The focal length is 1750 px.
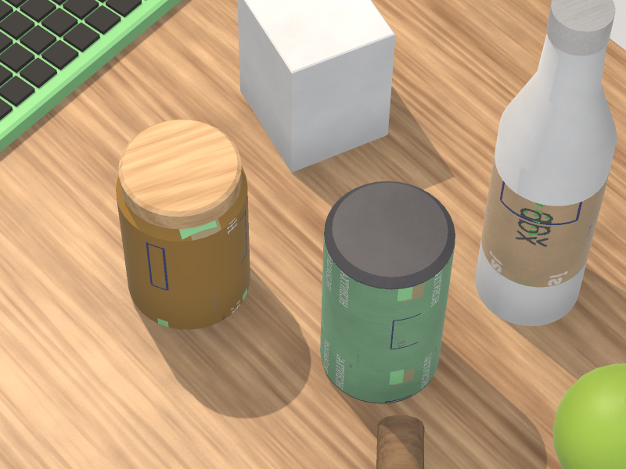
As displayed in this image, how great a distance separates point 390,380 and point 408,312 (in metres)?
0.066

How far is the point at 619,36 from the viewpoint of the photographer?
218.9 cm

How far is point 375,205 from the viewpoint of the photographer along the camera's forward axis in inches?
34.86

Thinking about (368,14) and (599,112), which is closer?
(599,112)

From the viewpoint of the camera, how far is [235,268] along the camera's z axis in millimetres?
954

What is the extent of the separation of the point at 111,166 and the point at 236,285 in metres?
0.134

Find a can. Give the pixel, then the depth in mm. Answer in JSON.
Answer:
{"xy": [385, 290], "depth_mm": 863}

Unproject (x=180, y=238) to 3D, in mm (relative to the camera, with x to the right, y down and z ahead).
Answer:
(-69, 2, 908)

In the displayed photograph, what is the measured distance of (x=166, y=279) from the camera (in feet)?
3.080

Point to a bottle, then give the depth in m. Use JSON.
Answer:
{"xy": [549, 173], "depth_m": 0.875}

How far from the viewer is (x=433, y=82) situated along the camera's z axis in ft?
3.583

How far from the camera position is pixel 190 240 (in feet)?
2.980

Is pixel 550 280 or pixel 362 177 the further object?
pixel 362 177

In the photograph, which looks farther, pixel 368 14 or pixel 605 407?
pixel 368 14

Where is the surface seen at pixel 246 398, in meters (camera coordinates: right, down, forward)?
(-0.037, 0.090, 0.960)

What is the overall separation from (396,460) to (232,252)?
0.141 metres

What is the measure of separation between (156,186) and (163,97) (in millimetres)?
189

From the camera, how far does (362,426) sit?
951mm

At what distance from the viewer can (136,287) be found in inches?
38.05
